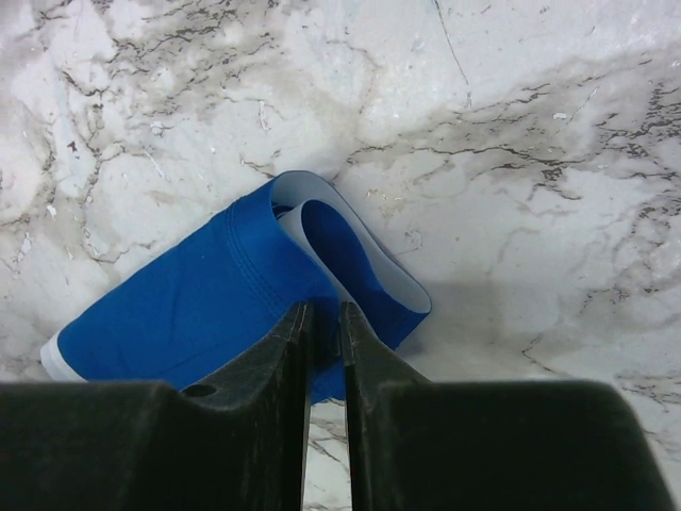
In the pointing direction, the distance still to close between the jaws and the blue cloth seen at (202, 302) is 19 millimeters.
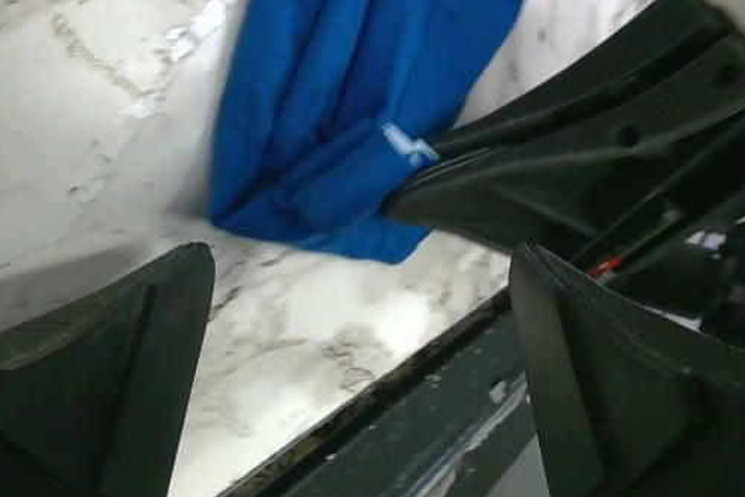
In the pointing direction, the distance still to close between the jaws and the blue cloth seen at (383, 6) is 69 millimeters.
